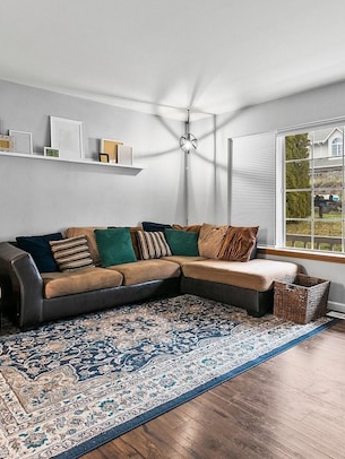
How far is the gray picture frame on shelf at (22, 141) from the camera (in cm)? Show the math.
Edge pixels: (8, 134), (32, 135)
Actual size ~ 27.0 cm
Size in pixels = sqrt((32 - 8)**2 + (135 - 134)**2) = 24 px
Focal length ~ 360 px
Depth = focal length * actual size / size in pixels = 360 * 27.0 / 24 = 405.0 cm
